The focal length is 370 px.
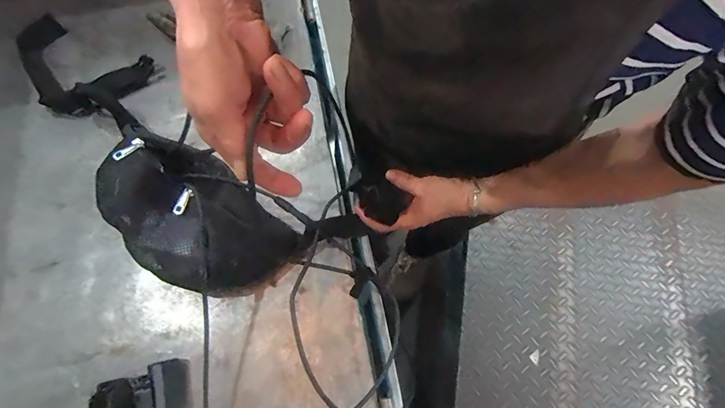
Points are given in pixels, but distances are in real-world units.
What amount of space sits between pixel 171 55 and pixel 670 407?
1.190 meters

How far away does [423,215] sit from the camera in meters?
0.452

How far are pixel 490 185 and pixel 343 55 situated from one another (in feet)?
1.330

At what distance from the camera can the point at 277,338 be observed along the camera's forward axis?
1.450 ft

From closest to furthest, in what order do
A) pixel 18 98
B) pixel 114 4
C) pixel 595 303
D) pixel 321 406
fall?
1. pixel 321 406
2. pixel 18 98
3. pixel 114 4
4. pixel 595 303

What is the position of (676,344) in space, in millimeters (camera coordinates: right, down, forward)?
(701, 313, 825)

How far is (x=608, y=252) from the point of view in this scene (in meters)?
0.908

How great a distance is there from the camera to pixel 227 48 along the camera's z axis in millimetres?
231

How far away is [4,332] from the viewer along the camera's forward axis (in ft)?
1.451

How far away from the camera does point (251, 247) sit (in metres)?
0.430

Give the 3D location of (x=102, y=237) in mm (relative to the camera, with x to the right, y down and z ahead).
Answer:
(-343, 44, 488)

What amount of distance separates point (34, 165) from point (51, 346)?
261 millimetres

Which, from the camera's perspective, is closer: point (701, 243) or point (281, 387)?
point (281, 387)

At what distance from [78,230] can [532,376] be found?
2.905ft

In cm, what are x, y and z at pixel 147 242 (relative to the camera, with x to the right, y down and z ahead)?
(-25.9, 4.6, 44.6)

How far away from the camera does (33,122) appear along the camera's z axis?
1.829 ft

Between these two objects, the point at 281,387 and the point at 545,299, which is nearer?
the point at 281,387

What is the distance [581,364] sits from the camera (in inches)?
32.02

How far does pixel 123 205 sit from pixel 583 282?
937 mm

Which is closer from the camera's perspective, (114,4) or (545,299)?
(114,4)

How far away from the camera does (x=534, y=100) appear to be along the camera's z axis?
0.233 metres

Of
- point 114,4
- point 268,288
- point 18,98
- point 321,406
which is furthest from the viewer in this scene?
point 114,4

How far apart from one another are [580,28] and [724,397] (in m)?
1.045
